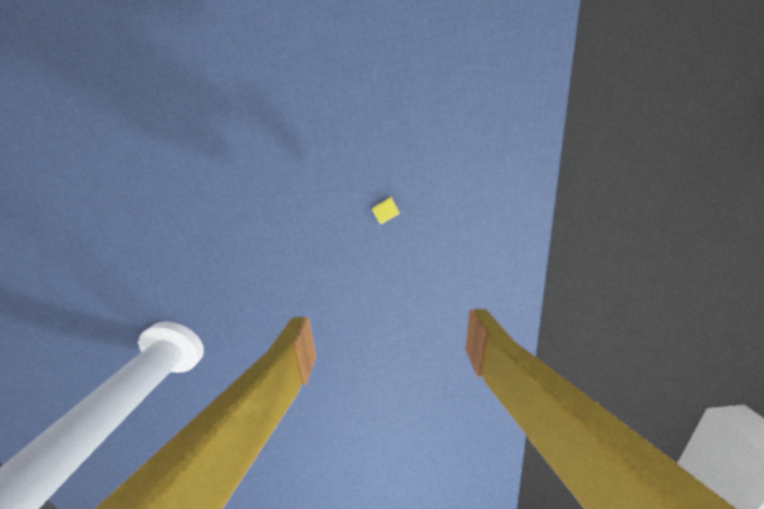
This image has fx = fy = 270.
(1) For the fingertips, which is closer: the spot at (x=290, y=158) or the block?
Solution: block
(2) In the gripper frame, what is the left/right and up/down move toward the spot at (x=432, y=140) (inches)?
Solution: right by 2.3; up by 3.6
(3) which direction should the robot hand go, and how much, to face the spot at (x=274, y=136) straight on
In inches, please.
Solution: left by 5.1; up by 3.8
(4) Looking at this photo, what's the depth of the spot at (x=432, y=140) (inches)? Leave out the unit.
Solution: 12.8
